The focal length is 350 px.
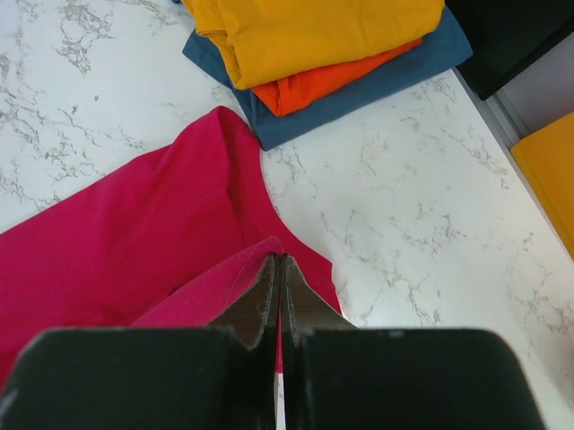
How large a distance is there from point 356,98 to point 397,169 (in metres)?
0.083

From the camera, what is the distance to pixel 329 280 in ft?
1.098

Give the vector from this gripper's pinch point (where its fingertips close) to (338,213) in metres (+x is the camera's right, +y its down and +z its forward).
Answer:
(0.055, -0.023, 0.204)

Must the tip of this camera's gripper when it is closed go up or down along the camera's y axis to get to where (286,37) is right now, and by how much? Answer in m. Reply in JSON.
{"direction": "up", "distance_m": 0.171}

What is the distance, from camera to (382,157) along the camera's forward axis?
1.191ft

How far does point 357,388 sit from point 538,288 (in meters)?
0.394

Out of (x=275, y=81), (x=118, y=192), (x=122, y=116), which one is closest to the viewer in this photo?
(x=275, y=81)

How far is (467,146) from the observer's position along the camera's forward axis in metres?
0.364

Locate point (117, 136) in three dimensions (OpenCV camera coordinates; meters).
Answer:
(-0.179, -0.085, 0.371)

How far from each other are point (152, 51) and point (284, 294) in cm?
38.3

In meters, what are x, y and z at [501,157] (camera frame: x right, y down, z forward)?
(0.225, -0.061, 0.361)

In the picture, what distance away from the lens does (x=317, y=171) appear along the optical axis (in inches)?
14.21

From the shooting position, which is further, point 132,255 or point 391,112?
point 391,112

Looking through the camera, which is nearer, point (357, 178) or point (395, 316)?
point (395, 316)

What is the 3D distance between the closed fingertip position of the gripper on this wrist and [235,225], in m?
0.196

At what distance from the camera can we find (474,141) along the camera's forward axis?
364 millimetres

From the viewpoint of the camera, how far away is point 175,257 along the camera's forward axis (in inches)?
13.27

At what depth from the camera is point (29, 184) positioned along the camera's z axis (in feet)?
1.190

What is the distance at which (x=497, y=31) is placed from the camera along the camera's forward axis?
0.336 meters

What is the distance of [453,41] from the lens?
35.6 centimetres

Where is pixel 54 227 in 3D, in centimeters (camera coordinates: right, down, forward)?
(-23.0, 1.2, 34.6)

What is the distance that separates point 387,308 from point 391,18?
0.266 m

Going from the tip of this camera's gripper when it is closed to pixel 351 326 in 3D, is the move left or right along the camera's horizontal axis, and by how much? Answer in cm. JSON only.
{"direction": "right", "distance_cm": 1.7}

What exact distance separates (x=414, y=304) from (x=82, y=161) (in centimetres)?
36.8

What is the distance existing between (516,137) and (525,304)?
0.592ft

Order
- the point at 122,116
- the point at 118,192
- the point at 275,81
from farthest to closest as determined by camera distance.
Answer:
the point at 122,116
the point at 118,192
the point at 275,81
